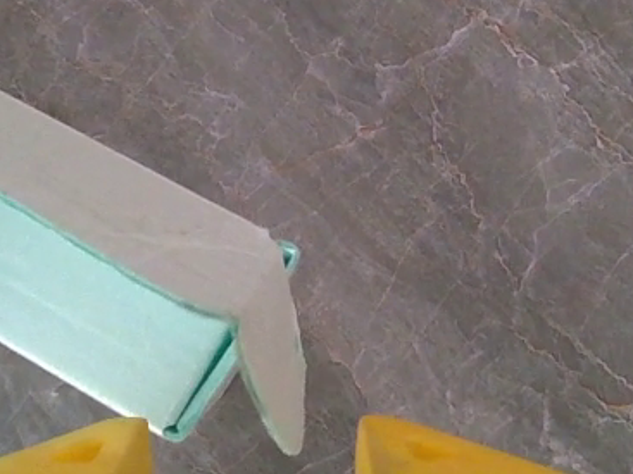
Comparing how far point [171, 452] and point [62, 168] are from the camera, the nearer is point [62, 168].
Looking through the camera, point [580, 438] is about 22.6 cm away.
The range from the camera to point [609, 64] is 24.4 cm.
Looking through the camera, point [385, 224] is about 23.1 cm away.
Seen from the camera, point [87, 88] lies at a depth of 23.1 cm.
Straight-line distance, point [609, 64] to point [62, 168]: 20.1 cm.
